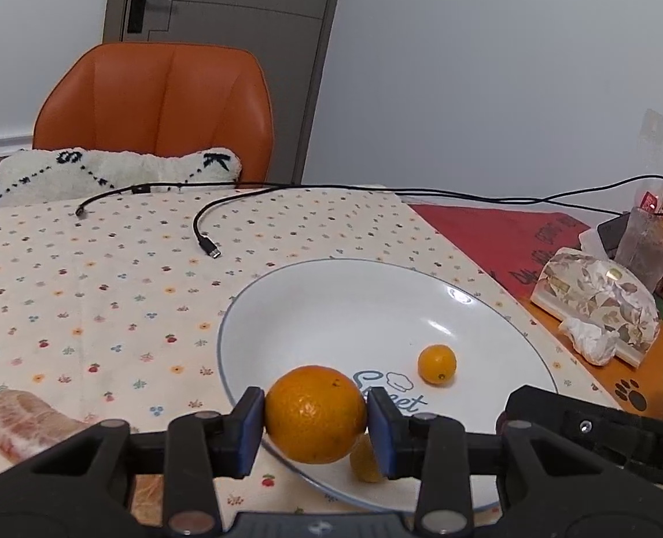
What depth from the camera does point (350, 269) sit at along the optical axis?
313mm

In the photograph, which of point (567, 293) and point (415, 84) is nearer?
point (567, 293)

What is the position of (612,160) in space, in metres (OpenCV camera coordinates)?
(0.562, -0.225, 0.712)

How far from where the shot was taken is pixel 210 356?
25.7 centimetres

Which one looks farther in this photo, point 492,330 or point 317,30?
point 317,30

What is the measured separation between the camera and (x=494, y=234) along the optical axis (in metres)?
0.559

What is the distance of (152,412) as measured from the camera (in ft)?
0.687

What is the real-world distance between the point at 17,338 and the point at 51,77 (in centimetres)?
144.3

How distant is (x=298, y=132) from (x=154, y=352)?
5.441 feet

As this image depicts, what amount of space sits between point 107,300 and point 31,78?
143.2 centimetres

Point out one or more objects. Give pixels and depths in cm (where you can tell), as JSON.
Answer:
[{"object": "small orange kumquat", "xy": [437, 364], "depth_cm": 26.1}, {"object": "black cable", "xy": [208, 247]}, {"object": "white plate", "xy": [323, 308], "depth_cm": 29.5}, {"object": "orange chair", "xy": [155, 111], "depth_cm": 75.7}, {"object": "peeled pomelo segment", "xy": [25, 425], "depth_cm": 15.9}, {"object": "yellowish fruit", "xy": [365, 464]}]

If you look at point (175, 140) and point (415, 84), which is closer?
point (175, 140)

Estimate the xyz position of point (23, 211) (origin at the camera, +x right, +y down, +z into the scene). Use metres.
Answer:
(-0.321, -0.065, 0.365)

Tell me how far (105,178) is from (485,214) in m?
0.622

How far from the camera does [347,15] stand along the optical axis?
1.454 metres

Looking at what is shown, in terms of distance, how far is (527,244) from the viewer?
565 millimetres

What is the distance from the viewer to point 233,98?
0.739 meters

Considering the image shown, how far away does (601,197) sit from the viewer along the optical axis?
2.440 feet
